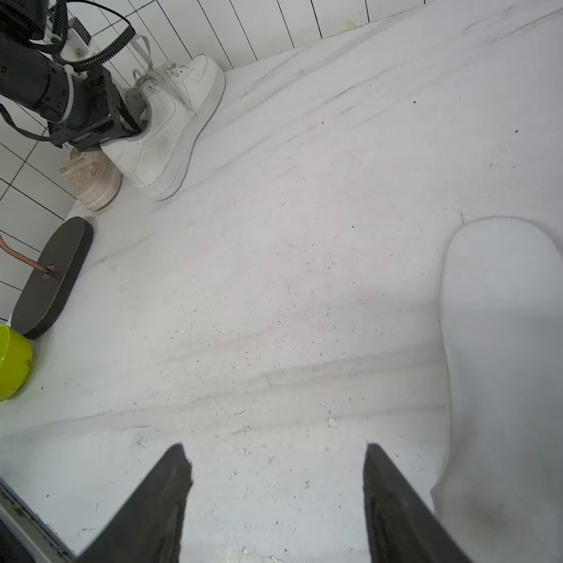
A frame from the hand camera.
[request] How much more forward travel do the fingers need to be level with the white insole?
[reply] 13.8 cm.
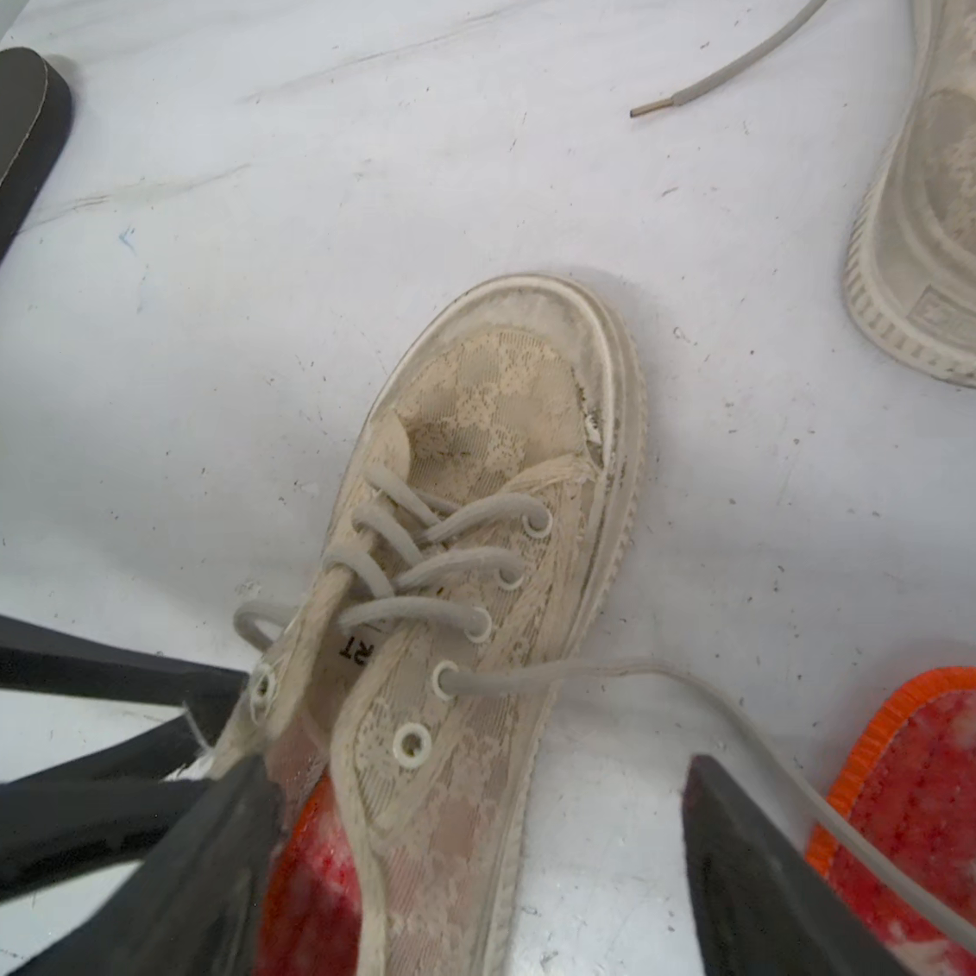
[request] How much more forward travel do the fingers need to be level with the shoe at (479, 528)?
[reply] 7.9 cm.
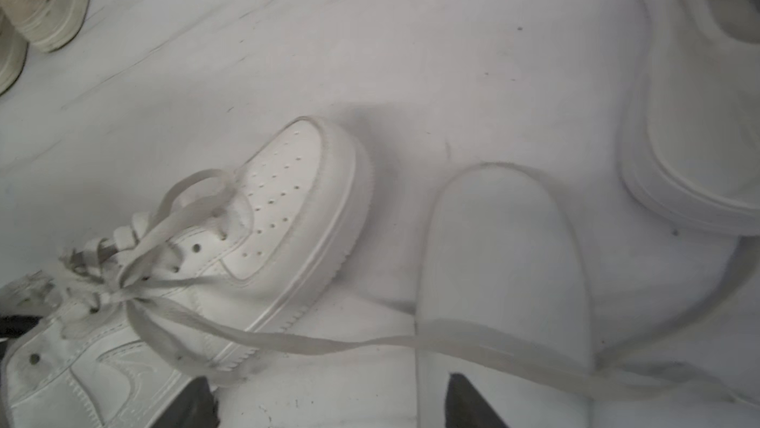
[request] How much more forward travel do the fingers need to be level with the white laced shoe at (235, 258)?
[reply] 8.6 cm.
